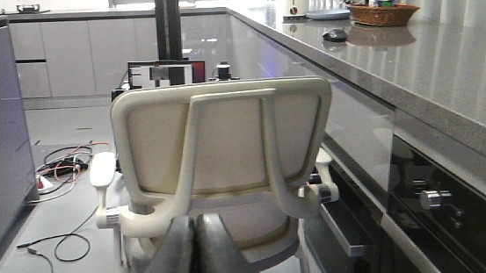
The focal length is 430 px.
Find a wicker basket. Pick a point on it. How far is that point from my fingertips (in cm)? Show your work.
Where the fingertips would meet: pixel (195, 235), depth: about 12.0 cm
Wicker basket: pixel (396, 15), depth: about 167.8 cm
Forward = object depth - fingertip depth = 167.8 - 12.0 = 155.8 cm
Right of the fingertips: about 77.7 cm
Down from the fingertips: about -46.2 cm
Total distance = sqrt(forward^2 + right^2 + down^2) = sqrt(155.8^2 + 77.7^2 + (-46.2)^2) = 180.1 cm
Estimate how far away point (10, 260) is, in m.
1.786
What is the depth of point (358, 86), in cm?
101.7
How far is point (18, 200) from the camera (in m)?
2.034
